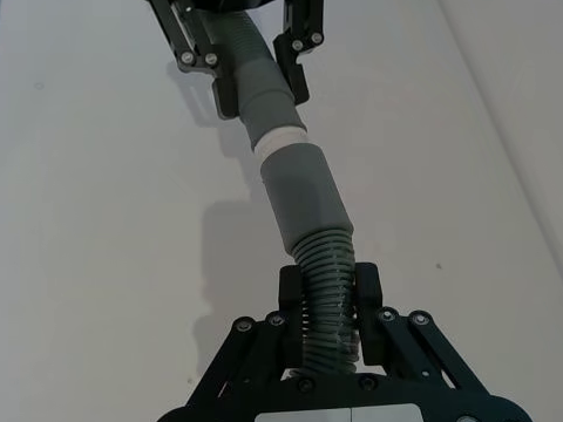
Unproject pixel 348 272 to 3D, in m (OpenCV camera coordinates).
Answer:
(0.024, 0.022, 0.163)

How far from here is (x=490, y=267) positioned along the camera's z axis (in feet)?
1.239

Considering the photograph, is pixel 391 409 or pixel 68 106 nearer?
pixel 391 409

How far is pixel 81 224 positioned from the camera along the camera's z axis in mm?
292

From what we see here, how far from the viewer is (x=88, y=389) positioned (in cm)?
25.7

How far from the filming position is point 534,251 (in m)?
0.401

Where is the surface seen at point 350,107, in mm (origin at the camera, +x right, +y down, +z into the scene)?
(62, -94, 412)

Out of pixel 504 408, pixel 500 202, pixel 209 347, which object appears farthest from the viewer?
pixel 500 202

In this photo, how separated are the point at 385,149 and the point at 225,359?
0.302 metres

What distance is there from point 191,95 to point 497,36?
1.206ft

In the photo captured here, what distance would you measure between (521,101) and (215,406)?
1.622 ft

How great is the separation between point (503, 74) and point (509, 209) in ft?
0.590

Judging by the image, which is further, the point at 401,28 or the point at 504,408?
the point at 401,28

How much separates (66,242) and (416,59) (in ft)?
1.228

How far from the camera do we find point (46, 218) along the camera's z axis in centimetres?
28.8

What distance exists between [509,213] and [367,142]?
148 mm

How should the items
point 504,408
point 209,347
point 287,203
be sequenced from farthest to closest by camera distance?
point 209,347
point 287,203
point 504,408

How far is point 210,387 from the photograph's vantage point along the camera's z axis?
128mm

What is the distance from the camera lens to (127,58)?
35.0 centimetres

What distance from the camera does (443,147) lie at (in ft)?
1.398

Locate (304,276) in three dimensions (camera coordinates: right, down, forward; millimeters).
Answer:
(8, 23, 165)

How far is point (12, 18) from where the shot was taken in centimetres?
33.8
